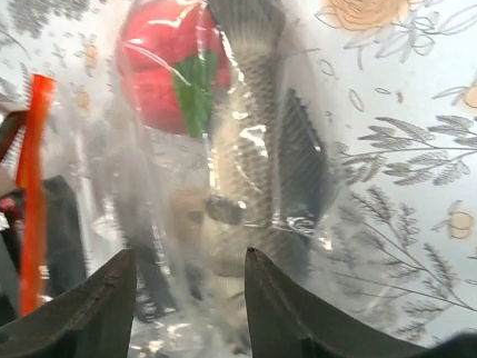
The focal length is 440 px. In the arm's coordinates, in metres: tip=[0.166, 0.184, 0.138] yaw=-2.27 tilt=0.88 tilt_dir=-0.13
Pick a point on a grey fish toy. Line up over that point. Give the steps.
Grey fish toy: pixel (268, 181)
Where the gripper would land: (311, 207)
Error right in the image ≈ -0.010 m
Error up in the image ≈ 0.018 m
Image right, in the arm's axes = (cos(yaw), sin(yaw)) = (cos(-2.27), sin(-2.27)) = (-0.644, -0.765)
Image up, in the arm's axes = (-sin(yaw), cos(yaw)) = (0.765, -0.644)
Move = error right · image right + error up · image up = -0.010 · (-0.644, -0.765) + 0.018 · (0.765, -0.644) = (0.020, -0.004) m
Goal = tip + move = (0.166, 0.184) + (0.020, -0.004) = (0.186, 0.180) m
Distance to move = √(0.020² + (-0.004)²) = 0.02040 m
Lined up before the move (within 0.02 m)? 0.02040 ≥ 0.02, so no
